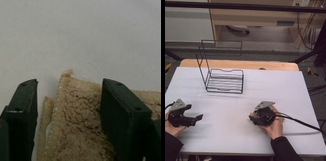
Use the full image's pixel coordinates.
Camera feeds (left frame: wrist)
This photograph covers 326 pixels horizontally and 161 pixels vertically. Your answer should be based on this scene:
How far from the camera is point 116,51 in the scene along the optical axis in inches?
5.53

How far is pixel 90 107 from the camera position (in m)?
0.098

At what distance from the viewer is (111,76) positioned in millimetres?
131

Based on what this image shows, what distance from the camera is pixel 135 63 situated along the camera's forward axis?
13.8 cm

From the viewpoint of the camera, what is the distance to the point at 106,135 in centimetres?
9.2

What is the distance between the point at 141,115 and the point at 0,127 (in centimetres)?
4.9

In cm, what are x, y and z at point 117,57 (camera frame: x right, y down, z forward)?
(2.5, -1.6, 13.8)

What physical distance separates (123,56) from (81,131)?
7.0cm

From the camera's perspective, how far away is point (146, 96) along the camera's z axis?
105mm

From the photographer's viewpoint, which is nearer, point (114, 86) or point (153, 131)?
point (153, 131)

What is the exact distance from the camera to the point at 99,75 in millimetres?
130

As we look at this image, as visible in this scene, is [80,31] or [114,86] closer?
[114,86]

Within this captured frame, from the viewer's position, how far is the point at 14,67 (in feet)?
0.418

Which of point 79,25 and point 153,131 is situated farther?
point 79,25

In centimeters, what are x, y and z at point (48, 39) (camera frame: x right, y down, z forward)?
(-2.4, -3.1, 14.1)

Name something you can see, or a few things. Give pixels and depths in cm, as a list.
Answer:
- folded towel (87, 144): 8.9 cm

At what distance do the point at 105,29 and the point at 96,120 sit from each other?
3.16 inches

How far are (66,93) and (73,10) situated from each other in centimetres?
8.4
